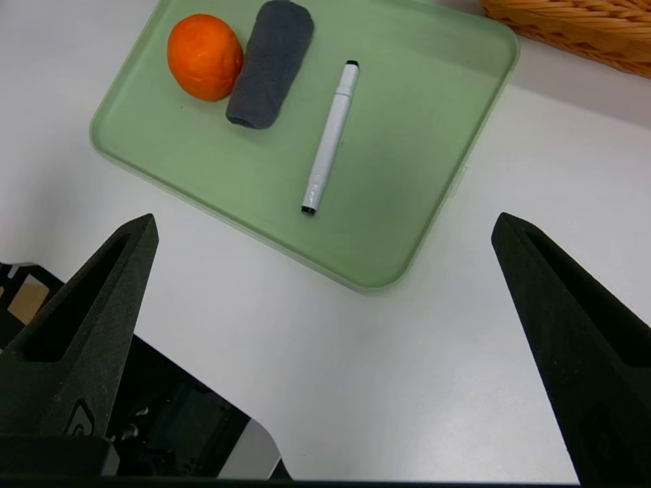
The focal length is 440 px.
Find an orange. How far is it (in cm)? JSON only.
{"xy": [205, 51], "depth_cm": 39.6}
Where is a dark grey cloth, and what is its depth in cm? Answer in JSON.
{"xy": [283, 28], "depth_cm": 40.2}
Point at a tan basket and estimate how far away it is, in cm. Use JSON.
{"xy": [645, 36], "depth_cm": 28.1}
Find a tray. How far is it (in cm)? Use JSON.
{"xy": [434, 53], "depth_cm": 40.6}
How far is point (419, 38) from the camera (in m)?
0.413
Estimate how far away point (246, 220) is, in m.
0.425
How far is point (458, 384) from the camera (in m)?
0.348
